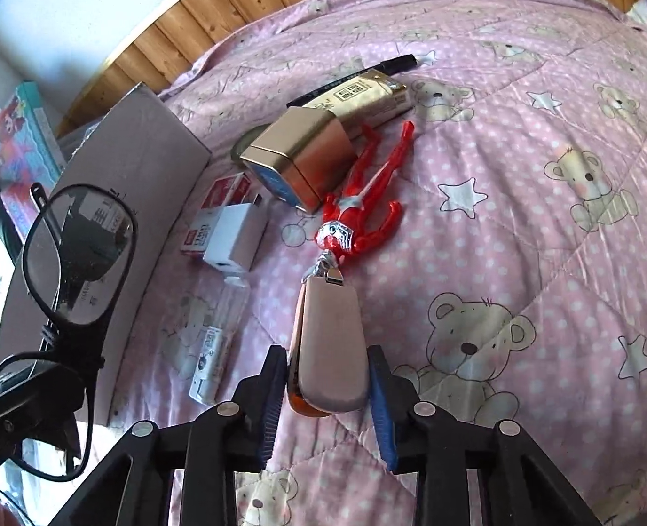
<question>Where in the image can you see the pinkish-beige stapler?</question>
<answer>(331, 338)</answer>
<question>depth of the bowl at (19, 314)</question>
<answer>I can't find the bowl in this picture.</answer>
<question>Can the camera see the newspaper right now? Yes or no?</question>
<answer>No.</answer>
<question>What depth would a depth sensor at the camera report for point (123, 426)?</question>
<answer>170 mm.</answer>
